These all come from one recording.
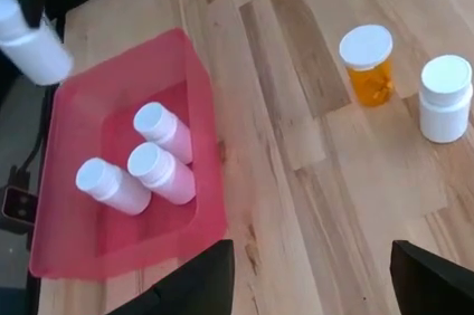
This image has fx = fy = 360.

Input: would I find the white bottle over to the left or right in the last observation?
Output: right
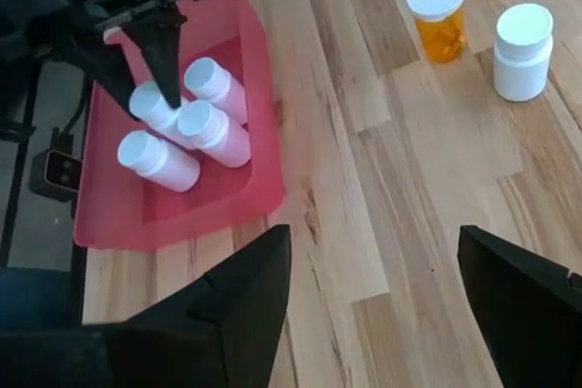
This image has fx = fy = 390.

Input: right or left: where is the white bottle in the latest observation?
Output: right
